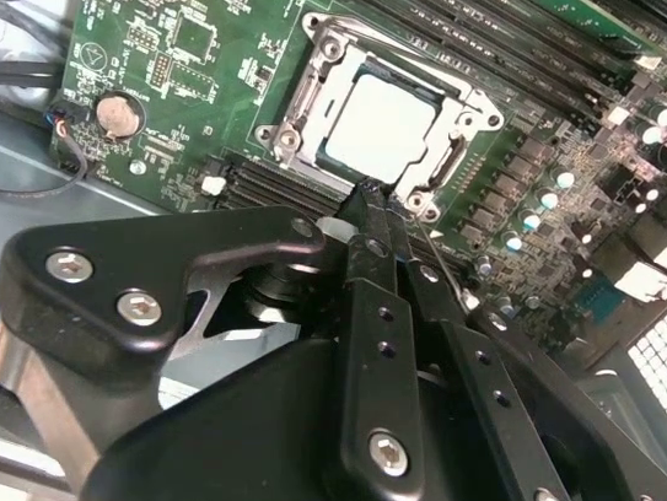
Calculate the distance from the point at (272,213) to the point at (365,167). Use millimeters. They're about 131 millimeters apart.
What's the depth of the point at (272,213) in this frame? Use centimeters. Somewhere near 10.9 centimeters.
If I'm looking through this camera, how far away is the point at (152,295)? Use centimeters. It's 7.3 centimeters away.
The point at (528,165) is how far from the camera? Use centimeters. I'd estimate 22.9 centimeters.
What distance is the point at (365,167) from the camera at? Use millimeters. Close to 233 millimeters.
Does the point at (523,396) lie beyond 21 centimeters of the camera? no
